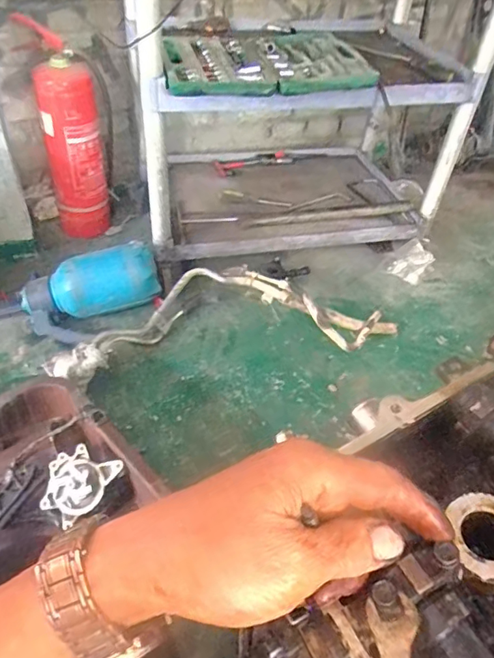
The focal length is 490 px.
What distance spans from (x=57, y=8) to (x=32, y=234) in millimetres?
500

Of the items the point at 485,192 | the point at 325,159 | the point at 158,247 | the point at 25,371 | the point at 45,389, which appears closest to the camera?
the point at 45,389

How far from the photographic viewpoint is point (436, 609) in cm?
20.7

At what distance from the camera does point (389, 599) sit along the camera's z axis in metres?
0.207

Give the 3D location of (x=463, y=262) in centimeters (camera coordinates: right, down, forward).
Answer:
(57.7, -17.8, 130.8)

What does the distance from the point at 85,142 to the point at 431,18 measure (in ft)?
3.588

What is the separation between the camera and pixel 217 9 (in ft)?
4.091

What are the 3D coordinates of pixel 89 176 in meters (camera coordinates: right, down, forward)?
(-0.378, -0.365, 1.176)

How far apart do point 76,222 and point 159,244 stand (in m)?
0.345

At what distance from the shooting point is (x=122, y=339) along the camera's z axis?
989mm

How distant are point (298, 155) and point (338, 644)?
133.6 cm

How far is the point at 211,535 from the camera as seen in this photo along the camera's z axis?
0.599 ft

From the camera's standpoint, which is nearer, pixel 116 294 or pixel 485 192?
pixel 116 294

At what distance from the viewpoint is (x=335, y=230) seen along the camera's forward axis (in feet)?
3.810

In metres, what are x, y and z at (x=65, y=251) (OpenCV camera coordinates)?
(-0.452, -0.192, 1.221)

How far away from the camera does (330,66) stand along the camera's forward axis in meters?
0.930

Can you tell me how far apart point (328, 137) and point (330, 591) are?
1535 mm

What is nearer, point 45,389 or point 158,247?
point 45,389

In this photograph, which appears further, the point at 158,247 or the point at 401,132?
the point at 401,132

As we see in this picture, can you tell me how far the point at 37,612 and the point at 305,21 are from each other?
4.669 ft

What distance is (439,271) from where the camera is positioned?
1.279 meters

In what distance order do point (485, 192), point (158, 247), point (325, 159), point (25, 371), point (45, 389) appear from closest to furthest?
1. point (45, 389)
2. point (25, 371)
3. point (158, 247)
4. point (325, 159)
5. point (485, 192)

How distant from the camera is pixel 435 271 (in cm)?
127.2
